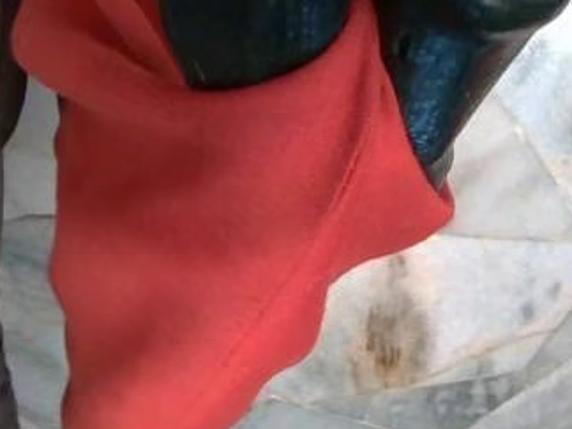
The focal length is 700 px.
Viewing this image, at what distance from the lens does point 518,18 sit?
6.1 cm

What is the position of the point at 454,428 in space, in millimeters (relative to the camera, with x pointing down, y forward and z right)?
(337, 1080, 265)

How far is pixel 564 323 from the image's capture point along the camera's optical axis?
1.036m

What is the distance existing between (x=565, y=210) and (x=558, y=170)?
0.068 m

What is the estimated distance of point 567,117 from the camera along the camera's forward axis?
2.846ft

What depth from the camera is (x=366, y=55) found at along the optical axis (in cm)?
6.2

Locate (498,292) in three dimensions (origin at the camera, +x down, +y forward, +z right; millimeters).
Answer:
(110, 975, 298)

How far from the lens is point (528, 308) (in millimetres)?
1001

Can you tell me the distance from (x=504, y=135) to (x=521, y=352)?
36.7cm

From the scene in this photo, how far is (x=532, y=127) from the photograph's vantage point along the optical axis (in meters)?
0.860

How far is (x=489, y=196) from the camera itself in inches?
35.18

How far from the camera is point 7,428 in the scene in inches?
10.77

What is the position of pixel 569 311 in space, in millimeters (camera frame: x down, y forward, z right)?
(145, 1026, 420)

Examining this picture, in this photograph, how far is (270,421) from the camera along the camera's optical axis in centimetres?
97.5

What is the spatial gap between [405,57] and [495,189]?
870 millimetres
